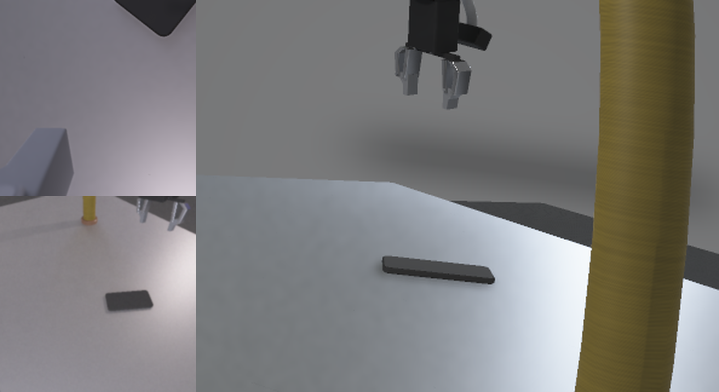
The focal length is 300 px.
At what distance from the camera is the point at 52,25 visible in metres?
0.335

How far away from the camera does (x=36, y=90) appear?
37.3cm

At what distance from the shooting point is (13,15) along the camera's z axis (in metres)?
0.345

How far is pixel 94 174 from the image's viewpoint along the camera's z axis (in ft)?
1.292
